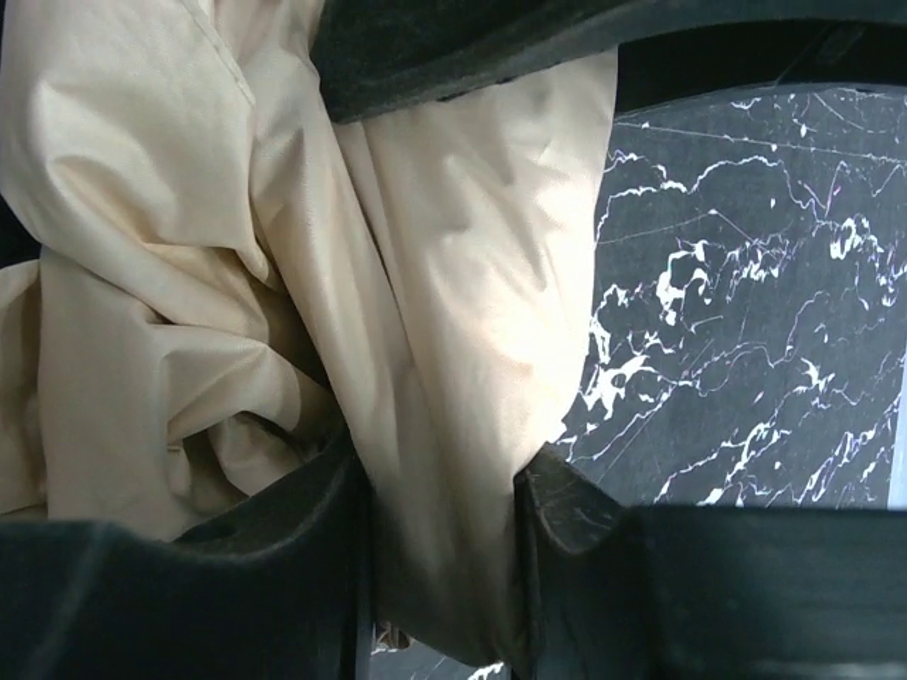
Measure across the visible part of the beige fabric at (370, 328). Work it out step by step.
Real size ≈ 8.7 cm
Edges: (42, 292), (583, 352)
Size in the image = √((583 − 42)² + (352 − 292)²) = 544 px
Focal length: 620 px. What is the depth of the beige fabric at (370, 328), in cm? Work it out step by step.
Depth = focal length × real size / size in the image = 620 × 8.7 / 544 = 9.9 cm
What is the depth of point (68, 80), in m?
0.081
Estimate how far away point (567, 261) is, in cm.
10.4
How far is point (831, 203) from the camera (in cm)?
36.2
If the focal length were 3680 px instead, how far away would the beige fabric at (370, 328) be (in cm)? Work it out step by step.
Depth = focal length × real size / size in the image = 3680 × 8.7 / 544 = 58.9 cm
